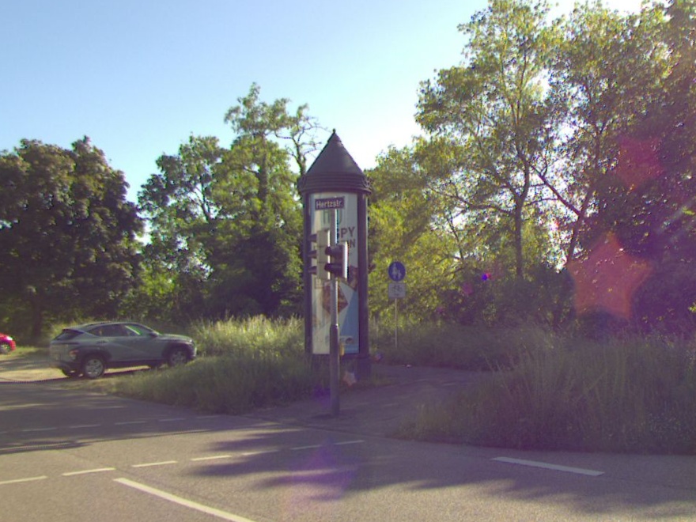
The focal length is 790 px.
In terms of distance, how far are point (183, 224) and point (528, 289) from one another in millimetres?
29765

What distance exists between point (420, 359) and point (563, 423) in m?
11.1

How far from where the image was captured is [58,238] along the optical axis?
148 feet

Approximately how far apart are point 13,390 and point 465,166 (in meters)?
14.3

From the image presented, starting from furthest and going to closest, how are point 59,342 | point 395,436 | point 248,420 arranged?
point 59,342
point 248,420
point 395,436

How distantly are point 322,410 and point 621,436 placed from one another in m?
5.42

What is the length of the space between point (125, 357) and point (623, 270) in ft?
50.2

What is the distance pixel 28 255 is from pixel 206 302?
1236 centimetres

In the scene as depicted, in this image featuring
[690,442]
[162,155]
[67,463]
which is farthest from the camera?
[162,155]

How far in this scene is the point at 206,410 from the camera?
14.1 metres

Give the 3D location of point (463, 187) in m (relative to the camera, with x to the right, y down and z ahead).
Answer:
(3.99, -2.44, 27.05)

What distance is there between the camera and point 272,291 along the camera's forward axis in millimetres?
38020

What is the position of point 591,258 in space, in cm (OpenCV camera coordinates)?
(845, -9, 2669)

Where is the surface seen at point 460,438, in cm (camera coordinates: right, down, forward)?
(152, 230, 1038)

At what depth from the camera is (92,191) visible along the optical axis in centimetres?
4662

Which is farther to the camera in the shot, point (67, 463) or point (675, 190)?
point (675, 190)

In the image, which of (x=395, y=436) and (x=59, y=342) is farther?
(x=59, y=342)

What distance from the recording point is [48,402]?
1579cm

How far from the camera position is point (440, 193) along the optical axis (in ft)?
81.9

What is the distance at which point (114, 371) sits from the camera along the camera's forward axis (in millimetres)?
24087

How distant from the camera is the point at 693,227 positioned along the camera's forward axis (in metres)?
26.6

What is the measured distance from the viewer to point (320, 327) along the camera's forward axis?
1724 centimetres

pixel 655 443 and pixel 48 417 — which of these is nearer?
pixel 655 443
